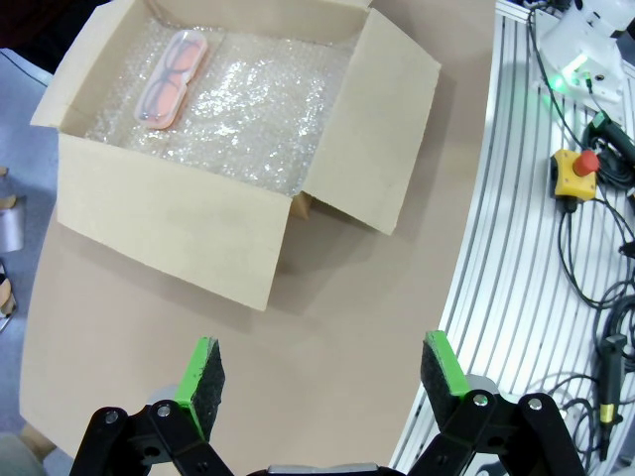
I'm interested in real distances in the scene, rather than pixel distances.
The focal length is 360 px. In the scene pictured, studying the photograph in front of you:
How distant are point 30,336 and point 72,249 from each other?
0.586 ft

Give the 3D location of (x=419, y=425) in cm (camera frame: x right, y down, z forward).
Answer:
(16.5, 29.3, 51.2)

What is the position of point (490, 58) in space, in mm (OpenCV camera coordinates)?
(258, -275, 442)

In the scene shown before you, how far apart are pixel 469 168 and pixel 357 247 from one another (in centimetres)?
17.7

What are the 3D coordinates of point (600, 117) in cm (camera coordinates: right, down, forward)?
(54.4, -24.1, 50.5)

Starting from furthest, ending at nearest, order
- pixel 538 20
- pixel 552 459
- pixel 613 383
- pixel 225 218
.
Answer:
1. pixel 538 20
2. pixel 613 383
3. pixel 225 218
4. pixel 552 459

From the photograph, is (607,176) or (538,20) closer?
(607,176)

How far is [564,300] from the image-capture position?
520 mm

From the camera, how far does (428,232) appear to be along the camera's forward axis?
416 mm

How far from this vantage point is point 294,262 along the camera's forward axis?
1.394ft

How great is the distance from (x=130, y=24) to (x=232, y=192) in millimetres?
370

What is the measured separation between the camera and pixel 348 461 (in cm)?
38.5

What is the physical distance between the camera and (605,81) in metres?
0.52

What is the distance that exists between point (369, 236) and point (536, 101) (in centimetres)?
48.3

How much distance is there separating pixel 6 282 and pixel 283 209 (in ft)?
6.35

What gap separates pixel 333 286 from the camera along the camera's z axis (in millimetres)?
417

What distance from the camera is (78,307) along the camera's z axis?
441 mm

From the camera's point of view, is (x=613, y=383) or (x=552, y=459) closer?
(x=552, y=459)

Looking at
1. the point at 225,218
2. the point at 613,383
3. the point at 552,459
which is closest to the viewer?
the point at 552,459

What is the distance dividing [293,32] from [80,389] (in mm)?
603

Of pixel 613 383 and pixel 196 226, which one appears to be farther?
pixel 613 383

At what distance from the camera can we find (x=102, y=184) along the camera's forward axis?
0.37m

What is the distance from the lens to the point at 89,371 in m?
0.43
